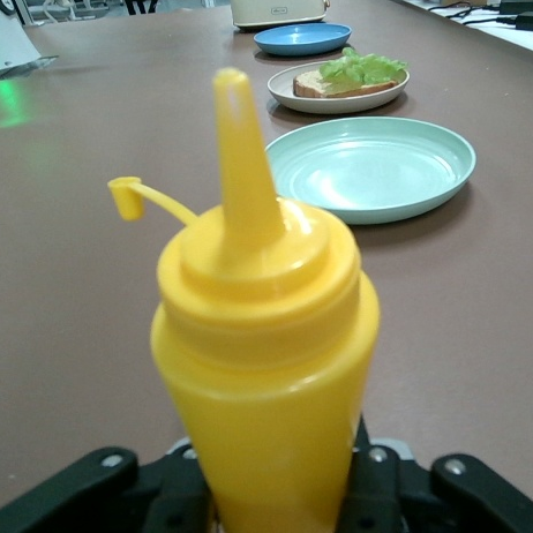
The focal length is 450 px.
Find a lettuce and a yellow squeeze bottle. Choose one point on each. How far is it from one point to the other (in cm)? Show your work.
Lettuce: pixel (352, 68), depth ≈ 58.8 cm
Yellow squeeze bottle: pixel (265, 324), depth ≈ 6.6 cm
Gap across the image ≈ 26.2 cm
Depth gap = 58.8 − 6.6 = 52.2 cm
Straight-line distance = √(gap across the image² + depth gap²) = √(26.2² + 52.2²) = 58.4 cm
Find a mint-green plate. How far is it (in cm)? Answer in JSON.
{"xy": [373, 170], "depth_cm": 43.1}
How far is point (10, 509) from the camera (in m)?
0.095
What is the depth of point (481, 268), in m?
0.313
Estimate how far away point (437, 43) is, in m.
0.883
